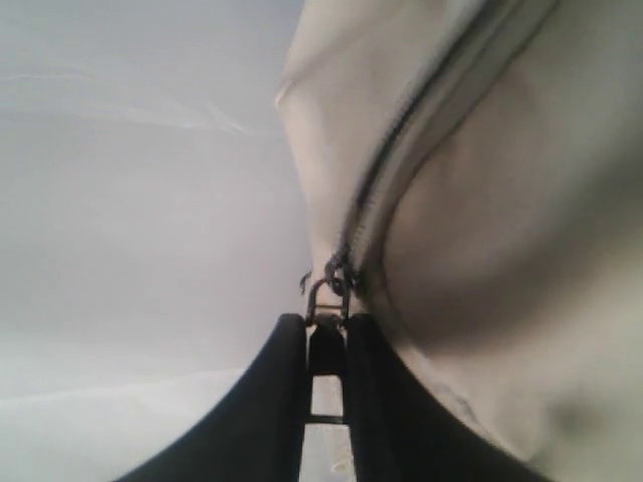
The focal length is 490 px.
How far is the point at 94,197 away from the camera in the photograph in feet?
1.35

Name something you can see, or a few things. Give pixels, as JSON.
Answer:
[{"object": "zipper track", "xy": [422, 132]}]

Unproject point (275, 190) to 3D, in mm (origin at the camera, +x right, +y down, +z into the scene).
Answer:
(-43, -28, 477)

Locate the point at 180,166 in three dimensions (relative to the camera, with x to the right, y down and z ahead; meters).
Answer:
(-0.124, -0.047, 0.441)

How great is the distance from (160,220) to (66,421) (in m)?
0.17

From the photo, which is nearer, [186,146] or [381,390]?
[381,390]

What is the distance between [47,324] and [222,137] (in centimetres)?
21.3

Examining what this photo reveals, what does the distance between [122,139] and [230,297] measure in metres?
0.17

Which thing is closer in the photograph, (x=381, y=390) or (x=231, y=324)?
(x=381, y=390)

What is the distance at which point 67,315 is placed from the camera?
40.3 centimetres

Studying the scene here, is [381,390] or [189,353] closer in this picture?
[381,390]

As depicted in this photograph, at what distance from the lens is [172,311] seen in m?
0.44

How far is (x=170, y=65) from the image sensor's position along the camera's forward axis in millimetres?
438

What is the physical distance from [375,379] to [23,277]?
390 mm

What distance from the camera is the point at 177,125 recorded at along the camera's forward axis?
44.2 centimetres

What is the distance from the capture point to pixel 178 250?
43.7 cm

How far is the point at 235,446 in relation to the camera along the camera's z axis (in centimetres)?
6.7

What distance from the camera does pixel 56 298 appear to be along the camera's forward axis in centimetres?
40.0
